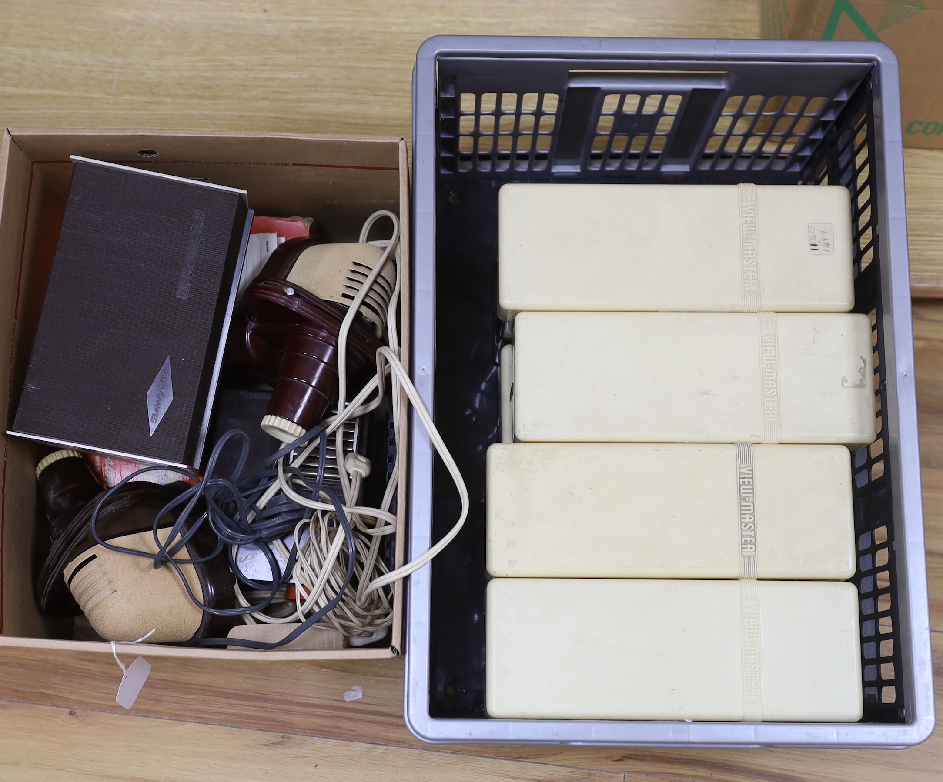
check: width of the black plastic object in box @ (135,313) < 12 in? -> yes
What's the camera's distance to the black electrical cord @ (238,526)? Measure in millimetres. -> about 942 mm
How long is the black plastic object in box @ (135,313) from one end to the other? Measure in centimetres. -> about 24.0 cm
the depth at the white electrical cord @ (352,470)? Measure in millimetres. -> about 944 mm
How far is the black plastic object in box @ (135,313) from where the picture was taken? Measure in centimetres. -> about 93.9 cm
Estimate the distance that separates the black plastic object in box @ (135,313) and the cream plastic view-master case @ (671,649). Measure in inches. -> about 20.5 in
